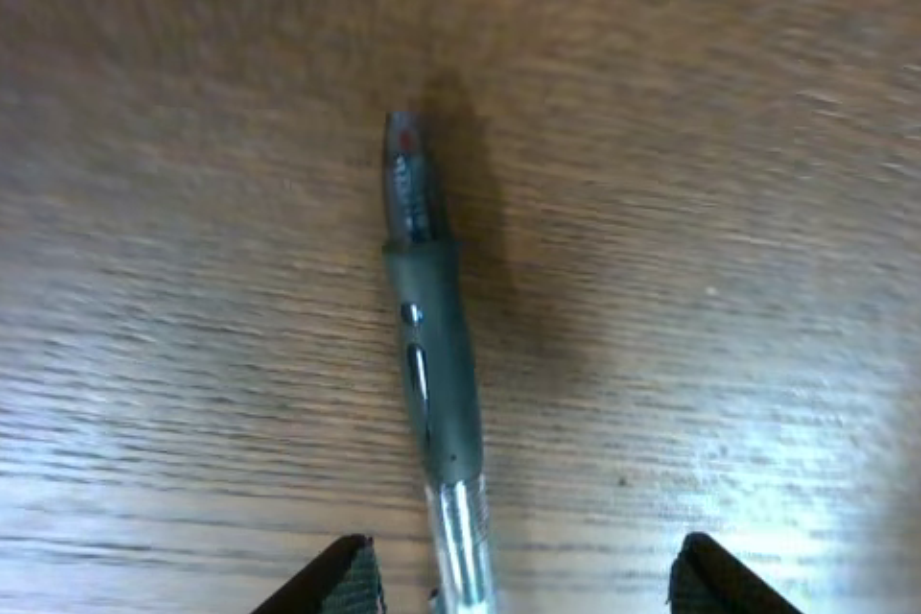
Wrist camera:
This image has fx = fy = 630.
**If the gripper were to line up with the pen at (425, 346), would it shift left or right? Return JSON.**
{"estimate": "left"}

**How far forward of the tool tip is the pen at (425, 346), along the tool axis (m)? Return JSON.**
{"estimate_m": 0.013}

